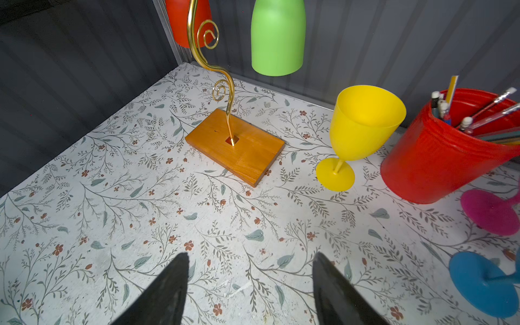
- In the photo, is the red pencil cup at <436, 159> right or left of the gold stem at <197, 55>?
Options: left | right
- right
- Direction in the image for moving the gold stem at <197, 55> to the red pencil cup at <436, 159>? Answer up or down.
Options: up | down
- down
